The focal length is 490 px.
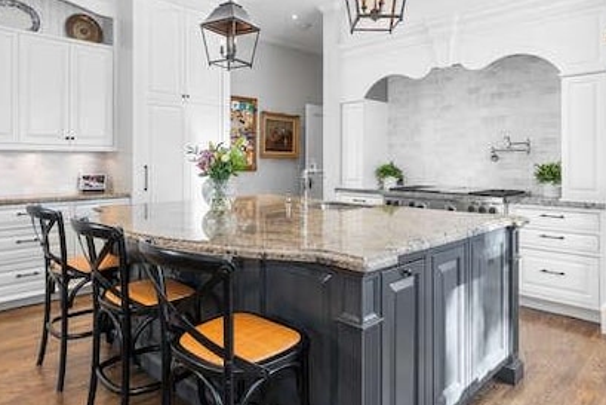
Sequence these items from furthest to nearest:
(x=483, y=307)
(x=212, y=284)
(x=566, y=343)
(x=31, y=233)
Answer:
(x=31, y=233)
(x=566, y=343)
(x=483, y=307)
(x=212, y=284)

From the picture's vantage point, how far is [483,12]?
4.47 meters

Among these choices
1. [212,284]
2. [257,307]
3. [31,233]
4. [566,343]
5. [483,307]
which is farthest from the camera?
[31,233]

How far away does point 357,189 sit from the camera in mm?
5600

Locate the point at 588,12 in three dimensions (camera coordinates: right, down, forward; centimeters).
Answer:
(230, -153, 388)

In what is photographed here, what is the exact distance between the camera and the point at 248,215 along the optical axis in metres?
2.79

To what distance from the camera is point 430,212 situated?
9.48 feet

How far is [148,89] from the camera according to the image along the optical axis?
4878 mm

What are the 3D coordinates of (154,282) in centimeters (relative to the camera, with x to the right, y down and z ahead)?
(-53, 28, 177)

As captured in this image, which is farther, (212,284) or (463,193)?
(463,193)

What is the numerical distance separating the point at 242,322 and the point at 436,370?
2.92 feet

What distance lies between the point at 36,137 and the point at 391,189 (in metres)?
3.56

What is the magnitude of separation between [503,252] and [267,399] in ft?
4.98

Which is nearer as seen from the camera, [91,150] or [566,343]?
[566,343]

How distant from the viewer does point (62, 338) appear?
2708mm

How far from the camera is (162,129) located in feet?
16.5

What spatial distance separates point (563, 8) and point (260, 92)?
399 cm

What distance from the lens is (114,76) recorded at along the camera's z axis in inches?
194

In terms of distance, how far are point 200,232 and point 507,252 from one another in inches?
68.2

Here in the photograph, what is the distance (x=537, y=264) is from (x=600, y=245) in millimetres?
511

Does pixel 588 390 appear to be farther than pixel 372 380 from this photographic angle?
Yes

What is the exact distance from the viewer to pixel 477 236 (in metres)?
2.50

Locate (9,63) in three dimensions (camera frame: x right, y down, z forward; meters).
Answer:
(-2.63, -1.25, 4.21)
